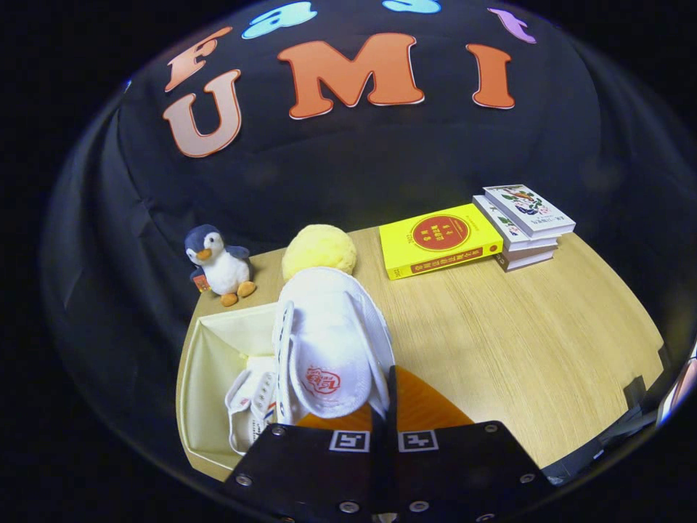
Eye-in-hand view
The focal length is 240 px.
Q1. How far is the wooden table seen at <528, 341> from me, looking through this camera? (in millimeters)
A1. 308 millimetres

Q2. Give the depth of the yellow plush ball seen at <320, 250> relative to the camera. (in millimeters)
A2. 458 millimetres

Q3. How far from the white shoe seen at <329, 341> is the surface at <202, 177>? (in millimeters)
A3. 792 millimetres

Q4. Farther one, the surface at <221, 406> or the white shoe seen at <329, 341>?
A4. the surface at <221, 406>

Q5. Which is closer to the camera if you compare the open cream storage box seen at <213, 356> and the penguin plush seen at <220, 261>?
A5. the open cream storage box

